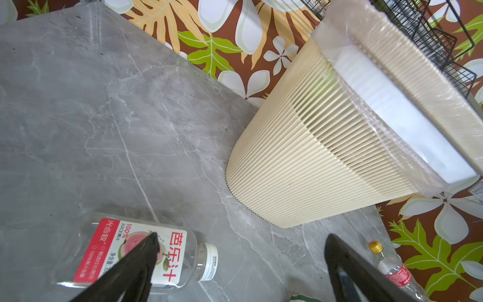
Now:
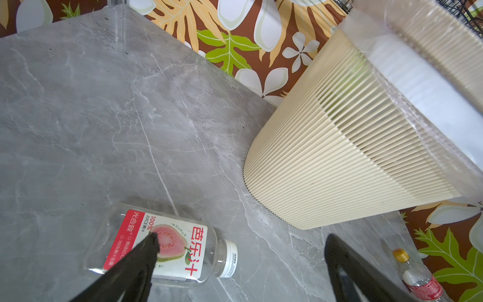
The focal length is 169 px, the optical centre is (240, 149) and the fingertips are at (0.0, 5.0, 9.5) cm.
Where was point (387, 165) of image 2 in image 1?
[355, 165]
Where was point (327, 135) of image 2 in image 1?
[301, 138]
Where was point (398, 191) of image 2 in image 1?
[366, 189]
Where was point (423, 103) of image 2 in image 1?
[381, 109]
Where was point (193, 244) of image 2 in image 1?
[171, 249]
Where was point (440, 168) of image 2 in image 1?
[399, 167]
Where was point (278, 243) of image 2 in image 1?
[260, 243]
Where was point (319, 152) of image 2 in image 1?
[294, 153]
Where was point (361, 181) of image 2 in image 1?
[334, 181]
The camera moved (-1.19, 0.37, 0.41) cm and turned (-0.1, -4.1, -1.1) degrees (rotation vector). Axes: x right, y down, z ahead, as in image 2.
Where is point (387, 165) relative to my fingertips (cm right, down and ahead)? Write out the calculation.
Match in image 1: (355, 165)
Lens distortion: small
Without the rotation = (355, 165) rotated by (0.1, 4.1, 1.1) degrees = (373, 168)
Shift in x = 373 - 387 = -14 px
Pixels from centre = 373 - 240 = 133 px
Depth = (focal length * move right - pixels from centre * move ahead) / shift = (169 * (-1.19) - 133 * 0.41) / (-14) = (-201.11 - 54.53) / (-14) = -255.64 / (-14) = 18.3 cm
Right of the camera = (x - centre x) * depth / focal length = (387 - 240) * 18.3 / 169 = 15.9 cm
Down from the camera = (y - centre y) * depth / focal length = (165 - 149) * 18.3 / 169 = 1.7 cm
From the fingertips = (right, down, depth) - fingertips = (15.9, 1.7, 18.3) - (0.0, 5.0, 9.5) = (15.9, -3.3, 8.8) cm
Between the fingers? no
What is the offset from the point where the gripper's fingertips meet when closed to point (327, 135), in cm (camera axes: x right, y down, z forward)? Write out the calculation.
Match in image 1: (301, 138)
Lens distortion: small
Without the rotation = (301, 138) rotated by (0.1, 4.1, 1.1) degrees = (315, 139)
Shift in x = 315 - 327 = -12 px
Pixels from centre = 315 - 240 = 75 px
Depth = (focal length * move right - pixels from centre * move ahead) / shift = (169 * (-1.19) - 75 * 0.41) / (-12) = (-201.11 - 30.75) / (-12) = -231.86 / (-12) = 19.3 cm
Right of the camera ~ 10.0 cm
Down from the camera ~ -1.4 cm
From the fingertips = (right, down, depth) - fingertips = (10.0, -1.4, 19.3) - (0.0, 5.0, 9.5) = (10.0, -6.4, 9.8) cm
Between the fingers? no
